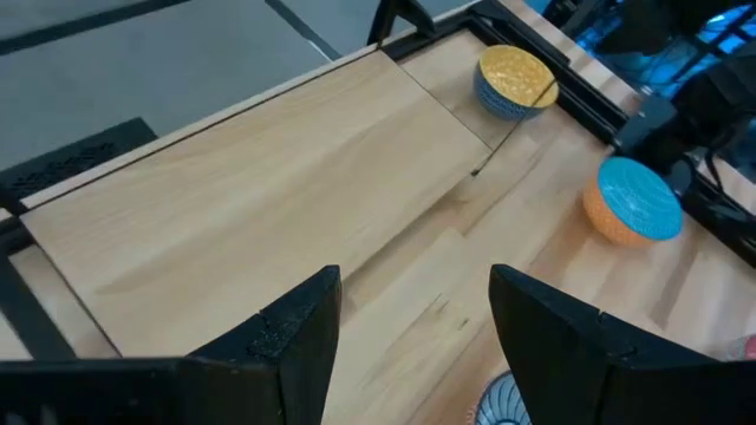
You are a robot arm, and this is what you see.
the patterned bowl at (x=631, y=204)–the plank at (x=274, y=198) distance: 43 cm
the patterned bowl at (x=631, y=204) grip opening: 11 cm
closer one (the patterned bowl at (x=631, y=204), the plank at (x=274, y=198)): The plank
